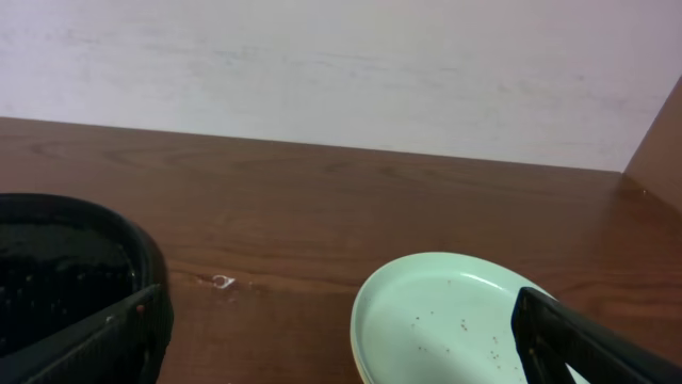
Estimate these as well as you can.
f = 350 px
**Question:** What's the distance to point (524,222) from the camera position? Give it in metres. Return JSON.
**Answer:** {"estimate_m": 0.497}

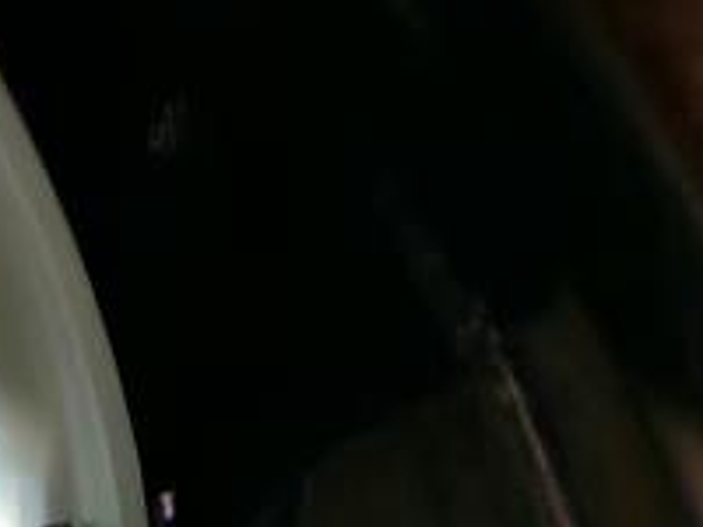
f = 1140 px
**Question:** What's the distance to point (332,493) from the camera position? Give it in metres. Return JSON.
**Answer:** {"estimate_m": 0.097}

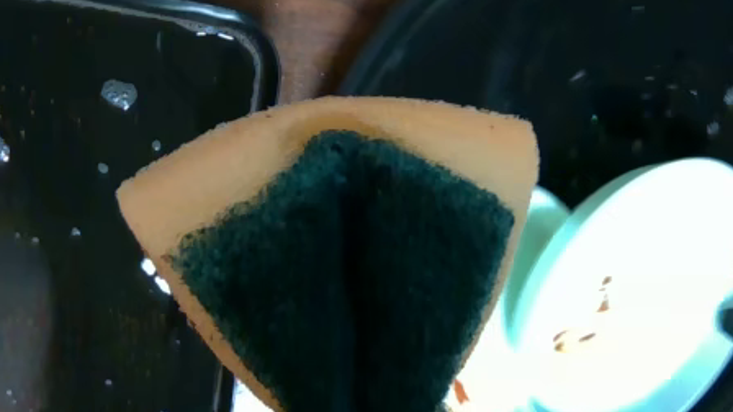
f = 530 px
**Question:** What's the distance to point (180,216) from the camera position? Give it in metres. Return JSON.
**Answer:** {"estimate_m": 0.067}

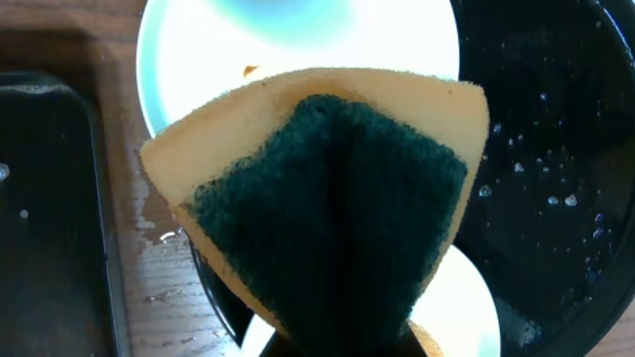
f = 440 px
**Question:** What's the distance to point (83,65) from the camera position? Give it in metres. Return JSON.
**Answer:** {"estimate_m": 0.256}

